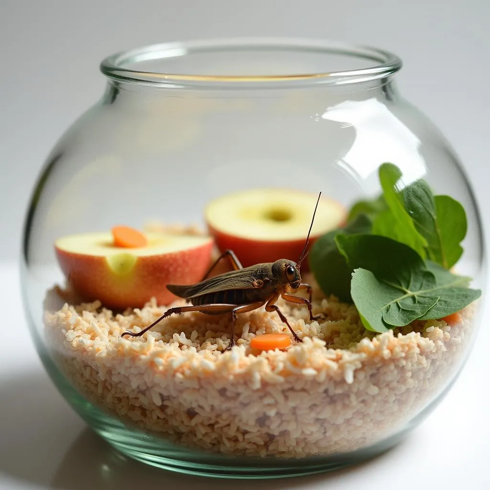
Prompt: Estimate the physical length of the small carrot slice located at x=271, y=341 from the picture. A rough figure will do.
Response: close to 15 mm

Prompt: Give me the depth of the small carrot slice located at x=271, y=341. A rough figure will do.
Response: Maybe 433 mm.

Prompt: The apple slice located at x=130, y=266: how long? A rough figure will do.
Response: Estimated 63 mm.

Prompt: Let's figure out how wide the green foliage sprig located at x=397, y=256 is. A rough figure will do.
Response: I'd estimate 66 mm.

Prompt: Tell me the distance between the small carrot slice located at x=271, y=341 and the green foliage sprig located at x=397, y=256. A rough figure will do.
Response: It comes to 73 mm.

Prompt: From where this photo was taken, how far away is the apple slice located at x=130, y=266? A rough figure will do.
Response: The camera is 491 mm from the apple slice located at x=130, y=266.

